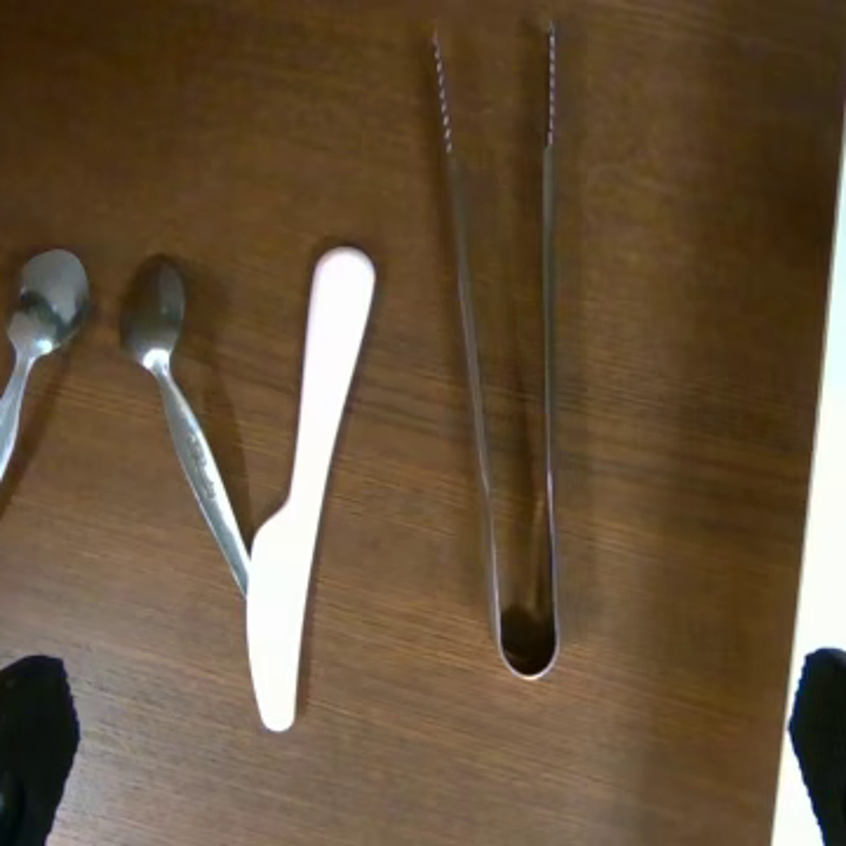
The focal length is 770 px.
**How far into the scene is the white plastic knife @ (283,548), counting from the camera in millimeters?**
277

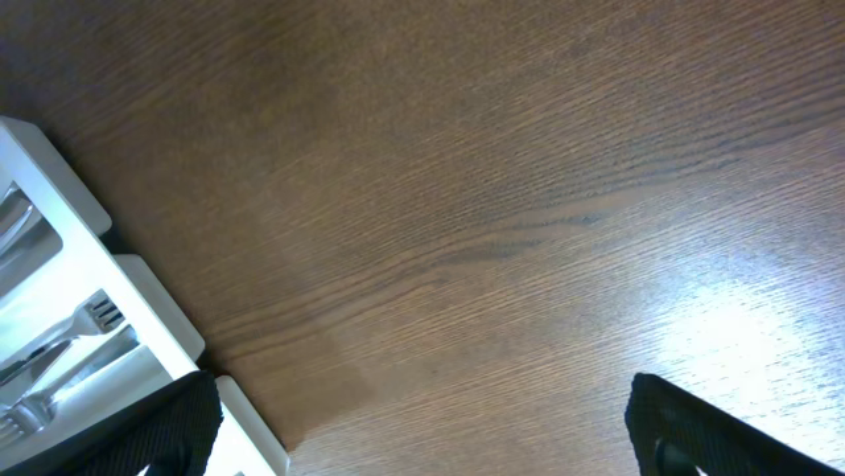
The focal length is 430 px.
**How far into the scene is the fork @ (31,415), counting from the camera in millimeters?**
328

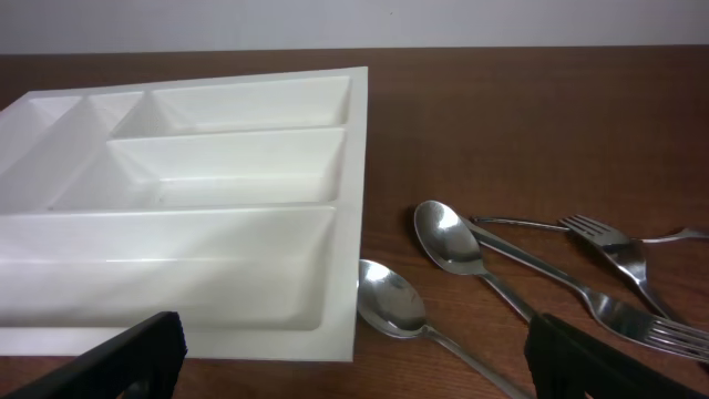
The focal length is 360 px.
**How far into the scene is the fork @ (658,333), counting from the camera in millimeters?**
223

